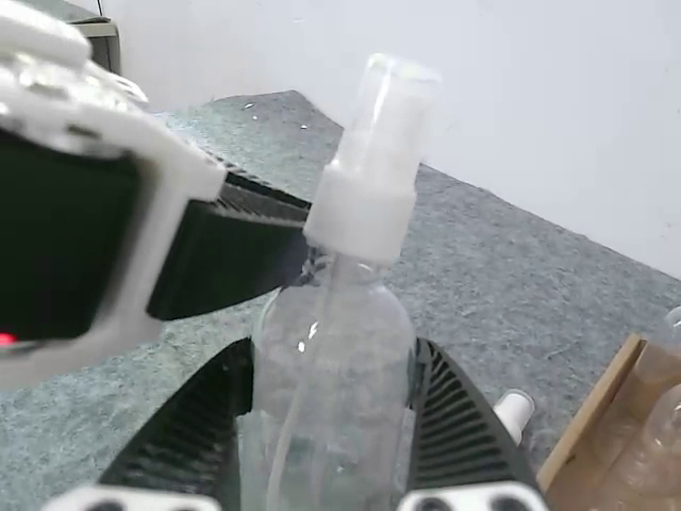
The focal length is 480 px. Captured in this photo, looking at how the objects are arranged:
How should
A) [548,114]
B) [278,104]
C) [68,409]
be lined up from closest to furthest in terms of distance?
1. [68,409]
2. [548,114]
3. [278,104]

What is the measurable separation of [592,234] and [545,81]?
0.135 meters

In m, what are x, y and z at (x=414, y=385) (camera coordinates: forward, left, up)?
(0.120, -0.016, -0.032)

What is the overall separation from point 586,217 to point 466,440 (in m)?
0.376

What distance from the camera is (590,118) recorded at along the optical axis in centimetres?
38.4

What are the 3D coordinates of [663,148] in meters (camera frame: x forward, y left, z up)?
(0.358, -0.233, 0.080)

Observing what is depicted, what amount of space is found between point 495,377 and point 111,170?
0.239m

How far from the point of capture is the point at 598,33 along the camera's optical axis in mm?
360

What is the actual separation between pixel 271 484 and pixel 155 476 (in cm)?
4.8

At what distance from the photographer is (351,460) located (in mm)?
119

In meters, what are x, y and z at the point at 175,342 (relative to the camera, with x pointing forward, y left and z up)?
(0.270, 0.099, -0.048)

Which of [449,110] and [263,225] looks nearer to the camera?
[263,225]

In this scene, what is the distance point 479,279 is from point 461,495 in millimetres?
283

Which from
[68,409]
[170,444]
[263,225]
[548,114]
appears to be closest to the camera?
[170,444]

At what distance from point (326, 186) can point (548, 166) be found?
0.366 metres

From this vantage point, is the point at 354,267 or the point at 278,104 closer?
the point at 354,267

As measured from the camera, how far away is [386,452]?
4.79 inches

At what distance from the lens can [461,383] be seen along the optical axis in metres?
0.107

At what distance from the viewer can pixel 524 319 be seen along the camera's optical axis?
1.039 feet

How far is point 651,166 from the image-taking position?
36.6 cm

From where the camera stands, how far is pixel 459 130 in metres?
0.470

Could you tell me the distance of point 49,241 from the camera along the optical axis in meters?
0.086

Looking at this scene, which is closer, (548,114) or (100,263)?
(100,263)
